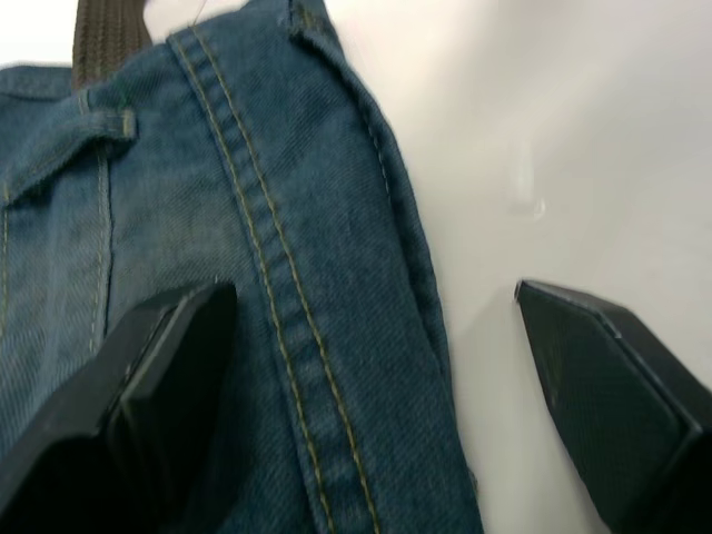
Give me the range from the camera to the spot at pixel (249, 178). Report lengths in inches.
Around 4 in.
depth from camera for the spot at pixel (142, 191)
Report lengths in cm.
I'd say 11 cm.
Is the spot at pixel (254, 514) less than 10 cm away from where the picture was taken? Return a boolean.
true
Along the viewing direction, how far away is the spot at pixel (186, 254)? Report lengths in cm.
Close to 10 cm.
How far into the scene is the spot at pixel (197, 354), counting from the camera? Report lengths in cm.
Somewhere near 7 cm.
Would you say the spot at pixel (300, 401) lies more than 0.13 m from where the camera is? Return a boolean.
false
